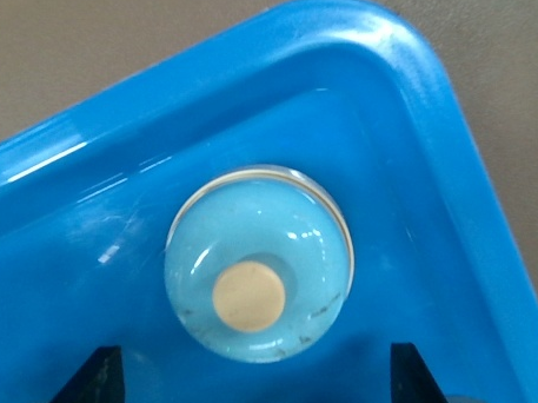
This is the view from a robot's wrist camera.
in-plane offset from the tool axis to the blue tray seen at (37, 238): left 8.1 centimetres, then up 4.0 centimetres
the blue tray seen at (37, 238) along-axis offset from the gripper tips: 0.9 centimetres
